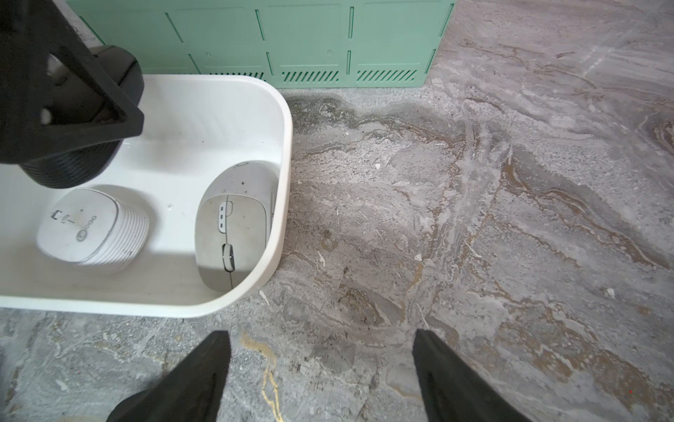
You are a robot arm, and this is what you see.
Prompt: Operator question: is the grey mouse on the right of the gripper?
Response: no

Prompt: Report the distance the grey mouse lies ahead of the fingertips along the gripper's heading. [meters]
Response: 0.092 metres

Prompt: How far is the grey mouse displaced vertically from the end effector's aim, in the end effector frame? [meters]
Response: up by 0.006 metres

